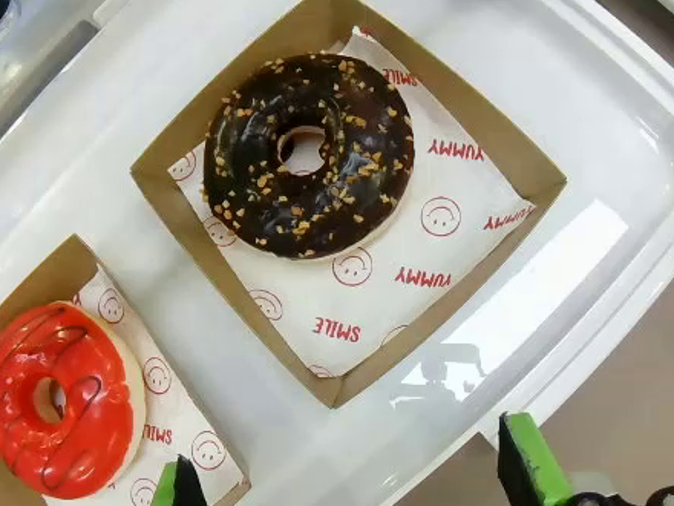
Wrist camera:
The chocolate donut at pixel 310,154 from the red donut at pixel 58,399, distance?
~0.173 m
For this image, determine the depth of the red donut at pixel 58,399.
~0.246 m
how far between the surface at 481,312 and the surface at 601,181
~0.083 m
